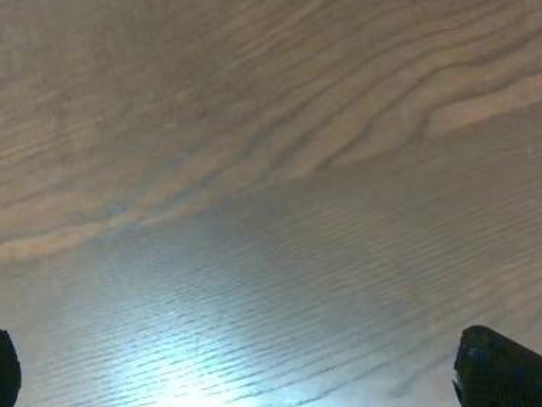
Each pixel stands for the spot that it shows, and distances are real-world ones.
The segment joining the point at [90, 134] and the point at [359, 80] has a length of 204 mm.
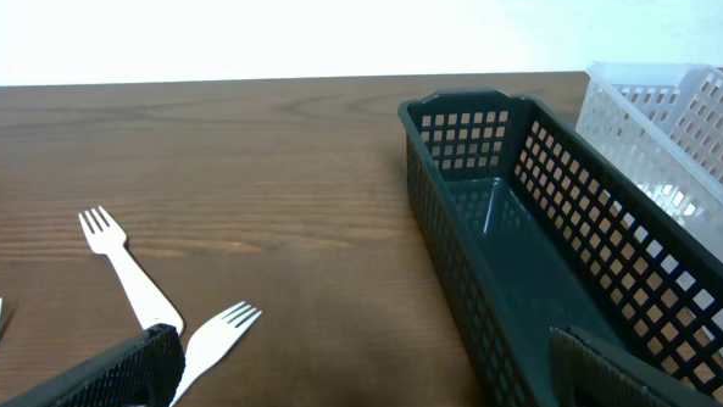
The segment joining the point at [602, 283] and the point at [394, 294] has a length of 149 mm.
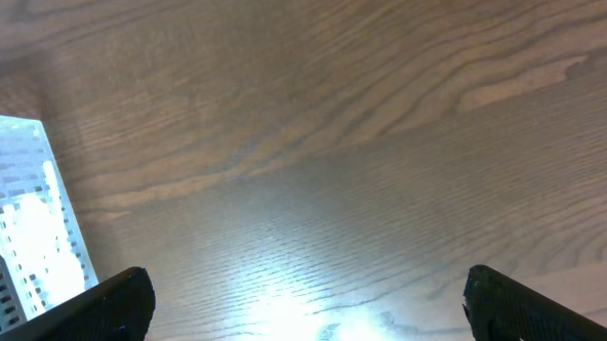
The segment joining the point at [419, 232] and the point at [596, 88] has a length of 211 mm.
